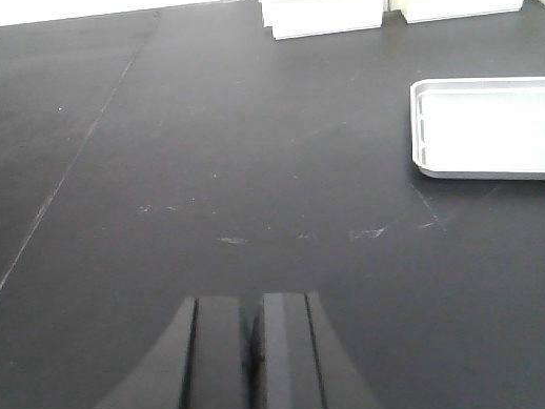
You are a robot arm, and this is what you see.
Of the tray at pixel x=504, y=127 and pixel x=325, y=104, the more remote from the camera is pixel x=325, y=104.
Relative to the camera, pixel x=138, y=128 sits at a depth of 0.484 m.
Of pixel x=447, y=406 and pixel x=254, y=120, the more remote from the camera is pixel x=254, y=120.
The image puts pixel x=500, y=343 at a depth of 0.258 m.
From the lens, pixel x=132, y=64 is about 0.623 m away.
